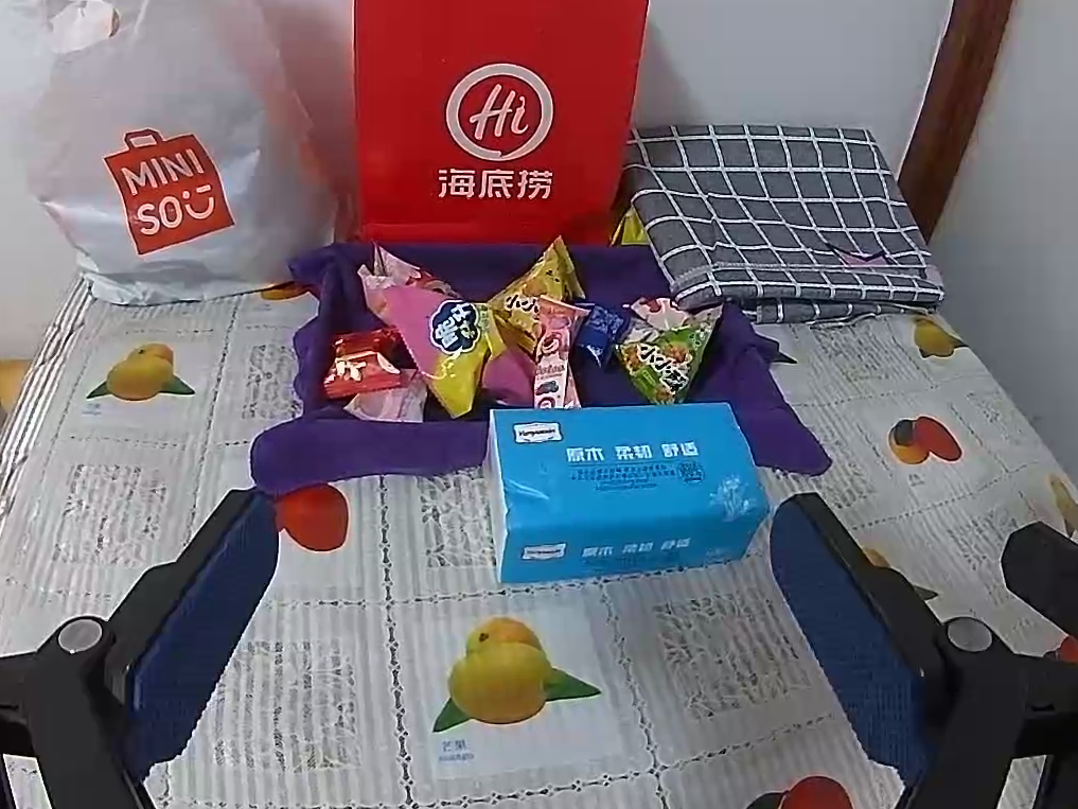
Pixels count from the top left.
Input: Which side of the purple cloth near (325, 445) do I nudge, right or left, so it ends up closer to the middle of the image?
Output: left
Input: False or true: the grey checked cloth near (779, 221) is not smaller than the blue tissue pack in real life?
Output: true
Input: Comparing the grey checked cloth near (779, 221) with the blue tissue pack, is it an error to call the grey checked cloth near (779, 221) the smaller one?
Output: yes
